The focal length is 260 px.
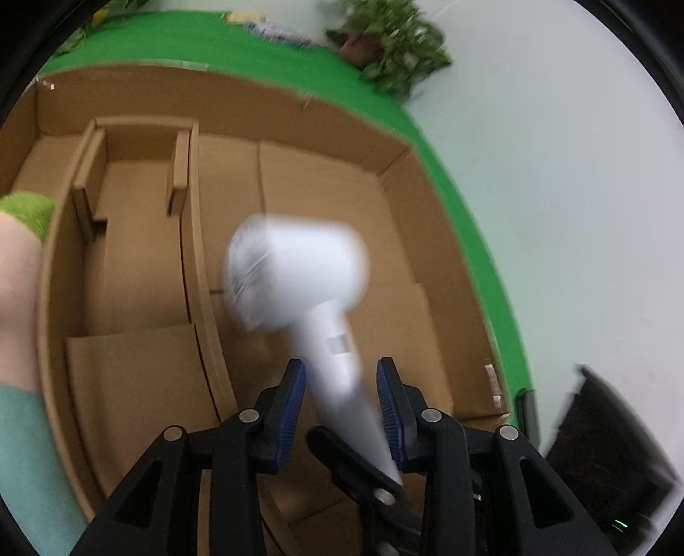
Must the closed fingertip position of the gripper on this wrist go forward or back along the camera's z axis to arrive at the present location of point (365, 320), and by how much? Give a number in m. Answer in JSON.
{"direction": "forward", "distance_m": 0.094}

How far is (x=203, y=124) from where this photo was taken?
0.587 feet

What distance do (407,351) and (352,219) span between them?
146mm

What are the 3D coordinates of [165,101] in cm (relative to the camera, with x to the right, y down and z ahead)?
(-14.9, -15.8, 13.6)

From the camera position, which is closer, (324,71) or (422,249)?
(422,249)

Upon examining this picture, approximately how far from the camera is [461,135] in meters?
0.623

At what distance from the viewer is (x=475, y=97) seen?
558mm

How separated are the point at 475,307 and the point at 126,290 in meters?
0.285

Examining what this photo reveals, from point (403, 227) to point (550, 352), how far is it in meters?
0.513

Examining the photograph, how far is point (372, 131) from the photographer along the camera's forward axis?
0.259 meters

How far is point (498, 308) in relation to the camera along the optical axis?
497mm

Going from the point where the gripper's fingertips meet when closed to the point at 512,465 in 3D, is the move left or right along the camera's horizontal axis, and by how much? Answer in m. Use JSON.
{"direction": "right", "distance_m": 0.046}

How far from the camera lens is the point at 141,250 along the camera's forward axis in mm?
139

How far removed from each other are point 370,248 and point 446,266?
82 mm

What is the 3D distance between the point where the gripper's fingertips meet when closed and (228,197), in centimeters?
15.8

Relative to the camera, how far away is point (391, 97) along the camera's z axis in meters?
0.728

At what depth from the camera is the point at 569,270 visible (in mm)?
438

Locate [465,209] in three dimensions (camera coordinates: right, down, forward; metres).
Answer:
(0.319, -0.213, 0.615)

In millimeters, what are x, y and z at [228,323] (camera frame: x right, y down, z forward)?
(-74, 21, 158)

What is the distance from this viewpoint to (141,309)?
129mm

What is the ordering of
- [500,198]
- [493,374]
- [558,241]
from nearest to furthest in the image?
[493,374], [558,241], [500,198]

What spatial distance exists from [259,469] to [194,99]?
0.832 ft

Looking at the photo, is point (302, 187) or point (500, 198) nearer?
point (302, 187)

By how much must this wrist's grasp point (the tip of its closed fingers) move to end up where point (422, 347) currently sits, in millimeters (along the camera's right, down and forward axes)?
(79, 22, 122)

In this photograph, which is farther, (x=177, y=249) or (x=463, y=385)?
(x=463, y=385)

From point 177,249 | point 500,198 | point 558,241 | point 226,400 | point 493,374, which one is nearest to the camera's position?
point 226,400

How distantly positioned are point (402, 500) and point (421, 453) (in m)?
0.036
